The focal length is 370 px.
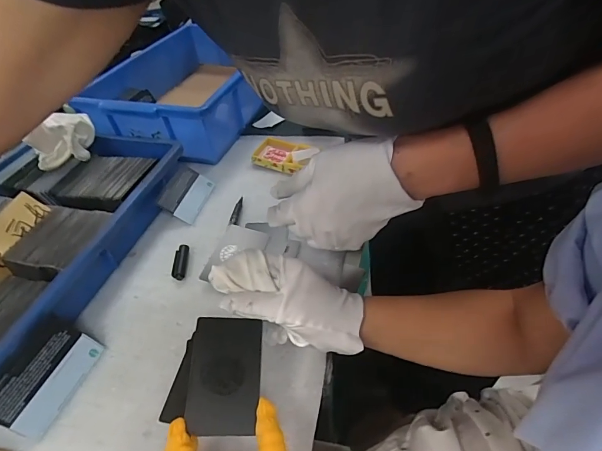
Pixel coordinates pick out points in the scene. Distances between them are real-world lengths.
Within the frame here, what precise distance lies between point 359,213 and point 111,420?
0.909 ft

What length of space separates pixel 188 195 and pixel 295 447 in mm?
337

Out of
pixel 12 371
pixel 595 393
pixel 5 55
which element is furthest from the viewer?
pixel 12 371

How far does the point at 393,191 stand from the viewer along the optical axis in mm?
296

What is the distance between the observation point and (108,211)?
433 mm

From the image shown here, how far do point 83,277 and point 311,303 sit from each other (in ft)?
0.796

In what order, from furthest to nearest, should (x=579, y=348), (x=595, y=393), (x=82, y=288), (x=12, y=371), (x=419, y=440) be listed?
(x=82, y=288)
(x=419, y=440)
(x=12, y=371)
(x=579, y=348)
(x=595, y=393)

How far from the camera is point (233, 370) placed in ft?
0.976

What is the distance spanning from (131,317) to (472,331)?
0.341 m

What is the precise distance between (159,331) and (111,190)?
0.189 meters

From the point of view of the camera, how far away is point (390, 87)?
0.751ft

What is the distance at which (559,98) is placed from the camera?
24.3 centimetres

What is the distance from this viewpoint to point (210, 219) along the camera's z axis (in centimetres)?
49.3

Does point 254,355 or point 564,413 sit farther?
point 254,355

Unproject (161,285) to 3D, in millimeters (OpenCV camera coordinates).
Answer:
(-156, 68, 419)

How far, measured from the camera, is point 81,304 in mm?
391

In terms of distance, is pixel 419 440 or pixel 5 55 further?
pixel 419 440

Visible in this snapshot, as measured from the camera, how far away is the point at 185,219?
1.590ft

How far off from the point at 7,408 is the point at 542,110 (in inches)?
18.16

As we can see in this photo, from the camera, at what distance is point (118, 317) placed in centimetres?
39.3

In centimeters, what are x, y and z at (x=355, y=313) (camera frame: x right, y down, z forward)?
(4.9, 7.9, 33.4)

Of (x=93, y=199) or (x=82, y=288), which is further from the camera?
(x=93, y=199)

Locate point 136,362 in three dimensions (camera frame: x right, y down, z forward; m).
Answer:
(-0.159, 0.132, 0.361)
